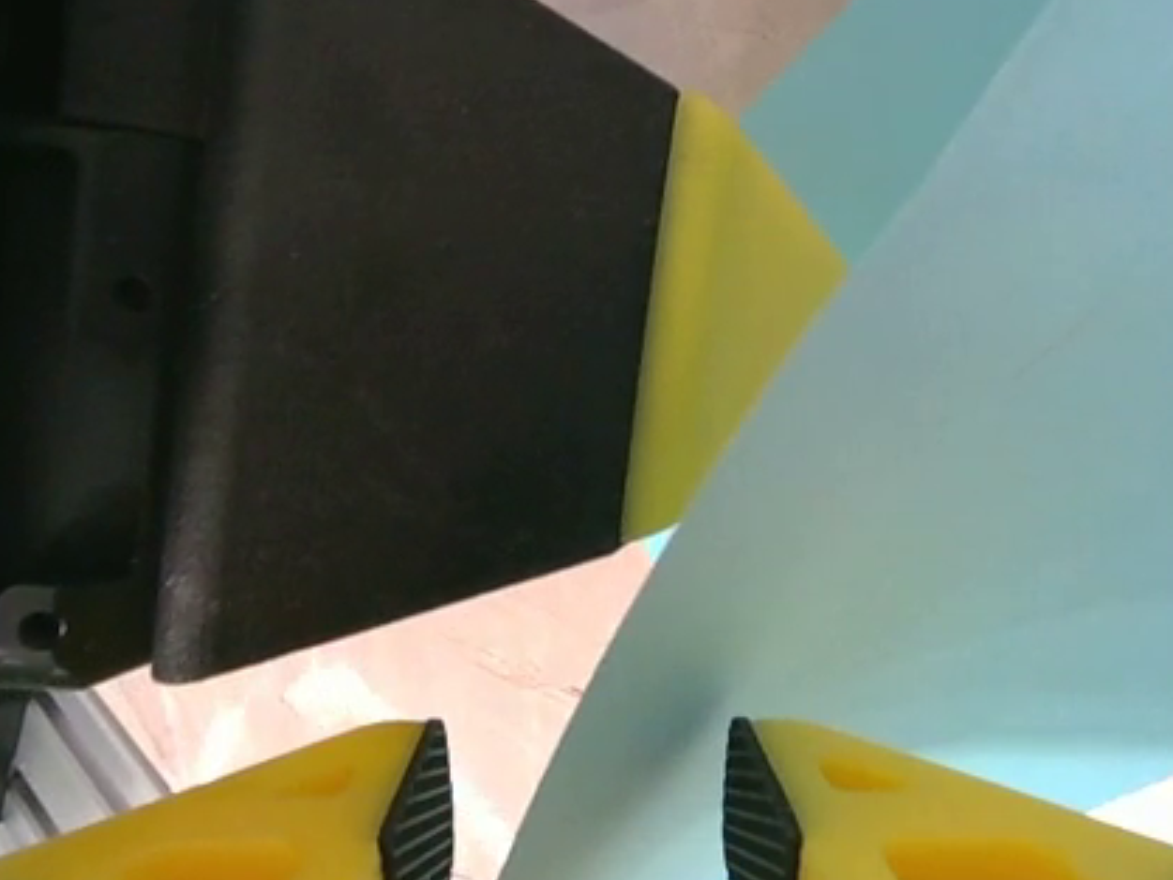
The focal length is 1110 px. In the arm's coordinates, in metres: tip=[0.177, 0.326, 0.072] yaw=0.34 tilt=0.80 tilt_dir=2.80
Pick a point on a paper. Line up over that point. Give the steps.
Paper: at (1104, 487)
Where the gripper would land: (829, 662)
Gap right in the image: about 0.027 m
Gap up in the image: about 0.020 m
Image right, in the arm's axes = (cos(yaw), sin(yaw)) = (cos(0.34), sin(0.34)) = (0.943, 0.333)
Image up, in the arm's axes = (-sin(yaw), cos(yaw)) = (-0.333, 0.943)
Move = gap right * image right + gap up * image up = 0.027 * (0.943, 0.333) + 0.020 * (-0.333, 0.943) = (0.019, 0.028) m
Goal = tip + move = (0.177, 0.326) + (0.019, 0.028) = (0.196, 0.354) m
Distance to move = sqrt(0.019^2 + 0.028^2) = 0.034 m
Lined up before moving (within 0.02 m)? 0.034 >= 0.02, so no
